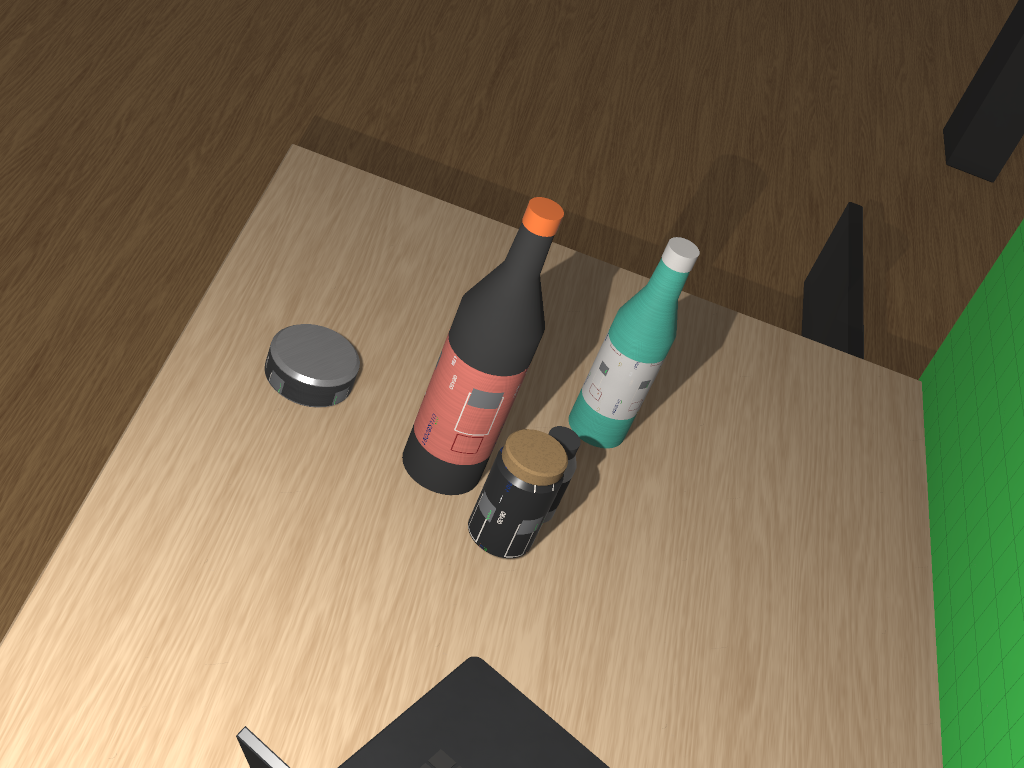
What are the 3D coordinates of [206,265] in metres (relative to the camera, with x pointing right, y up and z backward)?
(-0.524, 0.203, -2.676)

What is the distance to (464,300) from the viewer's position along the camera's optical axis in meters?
1.320

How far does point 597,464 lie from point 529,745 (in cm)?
36.3

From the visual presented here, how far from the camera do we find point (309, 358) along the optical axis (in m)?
1.443

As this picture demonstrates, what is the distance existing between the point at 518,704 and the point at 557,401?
39.8 centimetres

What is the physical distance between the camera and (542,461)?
132.4cm

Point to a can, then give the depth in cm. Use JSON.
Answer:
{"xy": [311, 365], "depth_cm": 143.7}

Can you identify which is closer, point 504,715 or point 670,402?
point 504,715

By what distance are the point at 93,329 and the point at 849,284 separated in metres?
1.349

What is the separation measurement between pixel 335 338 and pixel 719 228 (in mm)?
1941

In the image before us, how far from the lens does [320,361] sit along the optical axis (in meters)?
1.445

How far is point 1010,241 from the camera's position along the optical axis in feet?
5.517

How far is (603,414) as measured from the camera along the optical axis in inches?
59.38

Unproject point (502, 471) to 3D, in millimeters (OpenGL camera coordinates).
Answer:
(-8, -74, -1327)

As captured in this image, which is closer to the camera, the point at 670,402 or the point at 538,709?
the point at 538,709

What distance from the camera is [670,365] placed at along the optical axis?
167.2 centimetres

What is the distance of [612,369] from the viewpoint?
1.478 metres

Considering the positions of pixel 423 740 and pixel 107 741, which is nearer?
pixel 107 741
